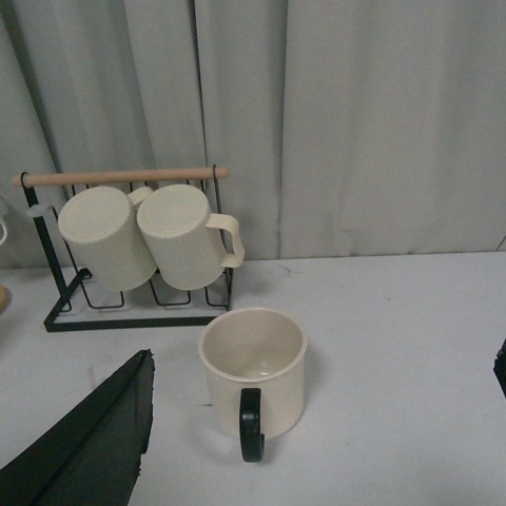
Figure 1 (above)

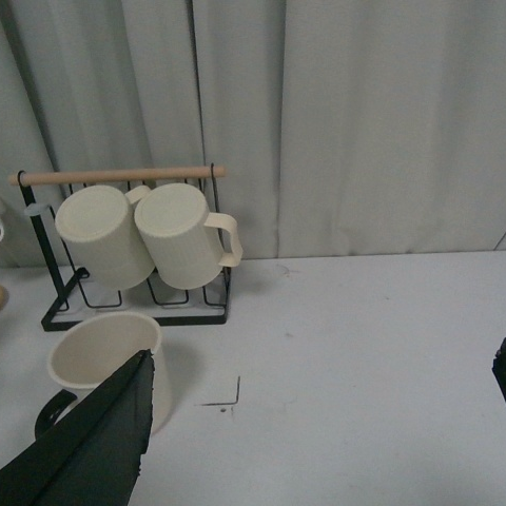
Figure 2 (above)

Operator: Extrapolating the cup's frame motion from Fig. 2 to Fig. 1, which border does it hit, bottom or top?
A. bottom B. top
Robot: A
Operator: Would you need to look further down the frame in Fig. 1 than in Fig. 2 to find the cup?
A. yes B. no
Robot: A
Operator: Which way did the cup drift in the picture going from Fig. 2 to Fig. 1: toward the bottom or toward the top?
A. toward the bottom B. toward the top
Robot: A
